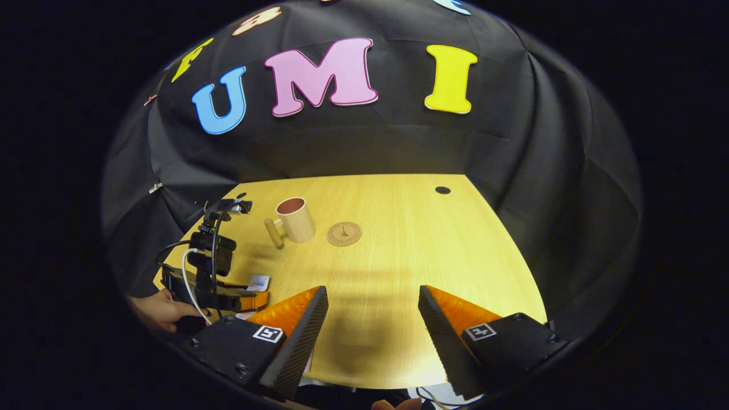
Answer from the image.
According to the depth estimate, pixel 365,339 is 22.3 cm from the camera.
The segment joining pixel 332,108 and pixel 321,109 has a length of 3.8 cm.
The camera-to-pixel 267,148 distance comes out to 61.8 cm.
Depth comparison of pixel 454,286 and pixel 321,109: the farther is pixel 321,109.
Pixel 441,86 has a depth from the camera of 42.3 cm.
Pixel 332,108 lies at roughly 50.9 cm from the camera.
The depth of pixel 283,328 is 7.7 cm.
